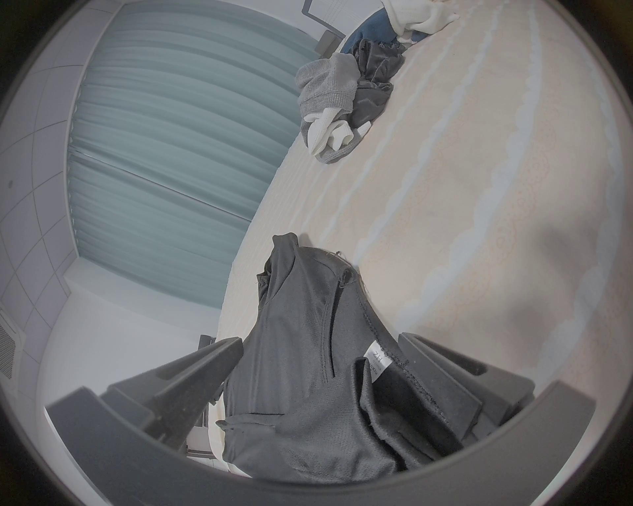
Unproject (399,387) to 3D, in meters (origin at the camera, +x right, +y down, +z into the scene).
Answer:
(0.051, 0.082, 0.081)

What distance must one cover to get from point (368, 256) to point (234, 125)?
5.024ft

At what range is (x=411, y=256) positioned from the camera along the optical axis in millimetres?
116

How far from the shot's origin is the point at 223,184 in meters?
1.338

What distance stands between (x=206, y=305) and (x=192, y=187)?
177.2 cm

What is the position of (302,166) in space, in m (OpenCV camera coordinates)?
(-0.040, -0.261, 0.485)

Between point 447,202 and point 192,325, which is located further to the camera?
point 192,325

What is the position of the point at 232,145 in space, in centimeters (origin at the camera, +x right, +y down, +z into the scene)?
(-67.7, -87.3, 116.5)

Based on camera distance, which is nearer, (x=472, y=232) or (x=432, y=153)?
(x=472, y=232)

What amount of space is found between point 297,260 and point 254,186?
4.633ft

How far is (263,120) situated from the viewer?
3.654 ft

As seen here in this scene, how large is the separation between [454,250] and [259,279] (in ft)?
1.118

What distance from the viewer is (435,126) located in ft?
0.398

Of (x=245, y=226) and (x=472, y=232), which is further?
(x=245, y=226)

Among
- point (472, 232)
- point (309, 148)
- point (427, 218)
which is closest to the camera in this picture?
point (472, 232)

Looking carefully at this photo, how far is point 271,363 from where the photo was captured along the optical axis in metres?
0.227

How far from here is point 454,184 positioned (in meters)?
0.099

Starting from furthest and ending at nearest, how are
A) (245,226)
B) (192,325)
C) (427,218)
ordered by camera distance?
(192,325), (245,226), (427,218)

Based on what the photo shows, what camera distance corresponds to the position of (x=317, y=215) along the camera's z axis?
0.270 meters

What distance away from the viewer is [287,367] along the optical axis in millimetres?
190

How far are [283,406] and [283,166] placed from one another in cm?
100.3

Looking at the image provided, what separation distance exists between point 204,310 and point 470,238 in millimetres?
2862

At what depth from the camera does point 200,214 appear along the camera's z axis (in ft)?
4.754
